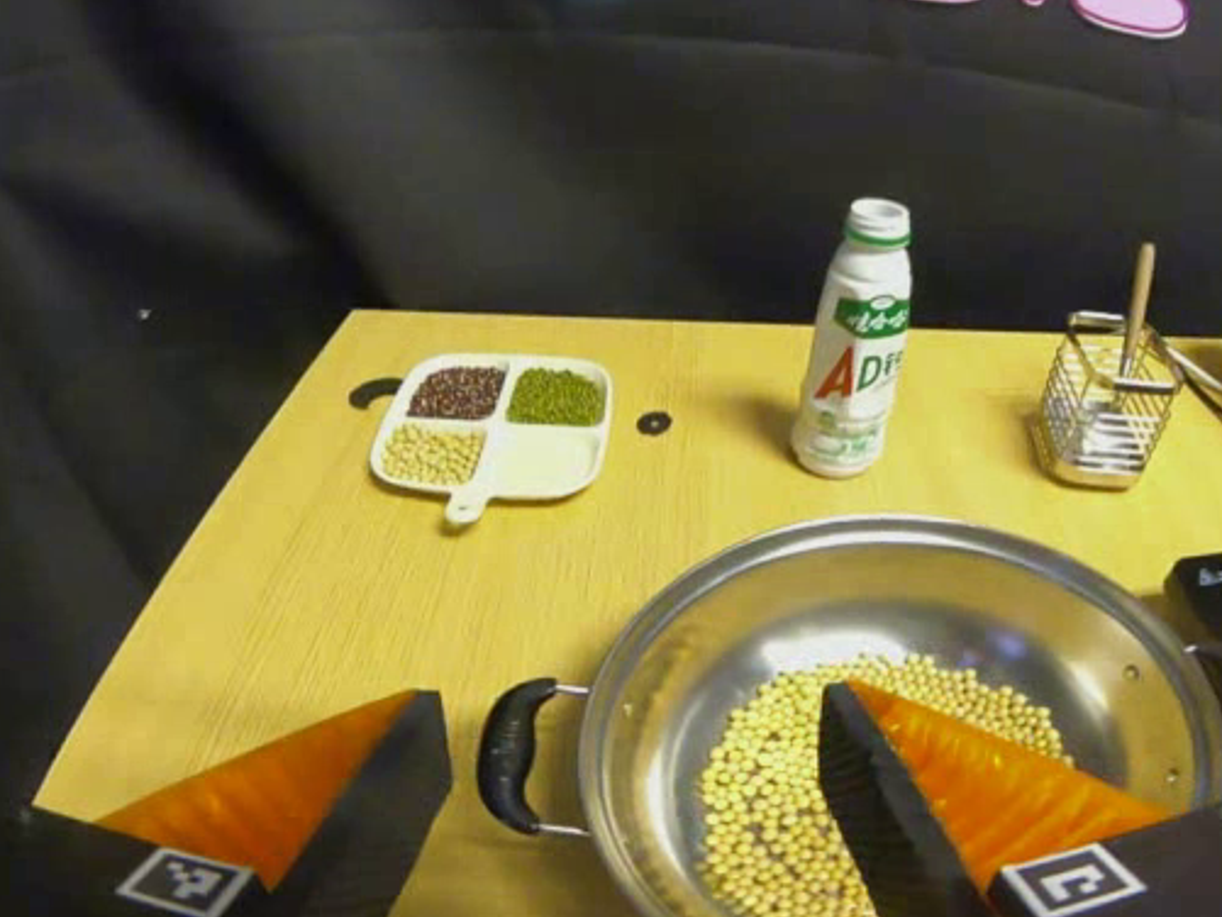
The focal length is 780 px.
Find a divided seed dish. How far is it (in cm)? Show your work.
Position in the image: (493, 420)
Endpoints: (371, 441), (606, 441)
Size in pixels = 606 - 371 = 235 px
Actual size ≈ 16.1 cm
Depth = focal length * actual size / size in pixels = 780 * 16.1 / 235 = 53.4 cm
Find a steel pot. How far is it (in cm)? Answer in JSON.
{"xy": [891, 606], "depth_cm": 35.8}
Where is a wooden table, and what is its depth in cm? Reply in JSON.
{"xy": [342, 525], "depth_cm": 45.4}
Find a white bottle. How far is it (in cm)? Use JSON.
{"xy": [854, 342], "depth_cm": 45.6}
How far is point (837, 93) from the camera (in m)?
0.68
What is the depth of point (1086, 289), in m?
0.79
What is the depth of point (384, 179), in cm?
68.5
